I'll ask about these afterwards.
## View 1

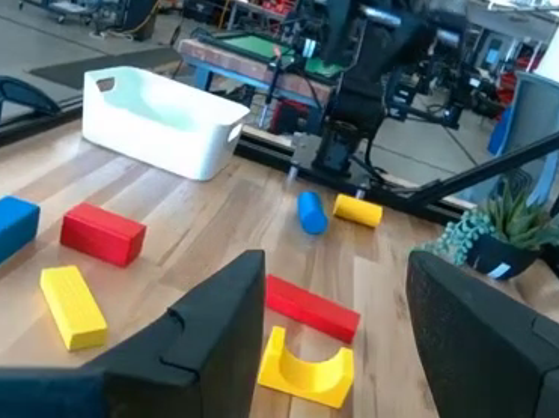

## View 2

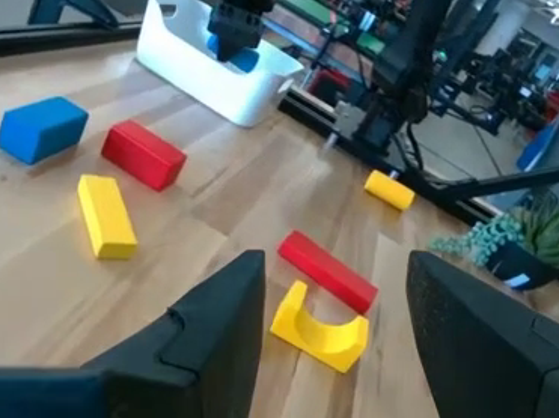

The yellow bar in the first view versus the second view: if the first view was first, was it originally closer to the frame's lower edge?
yes
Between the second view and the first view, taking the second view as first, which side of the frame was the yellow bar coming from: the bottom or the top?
the top
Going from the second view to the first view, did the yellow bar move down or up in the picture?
down
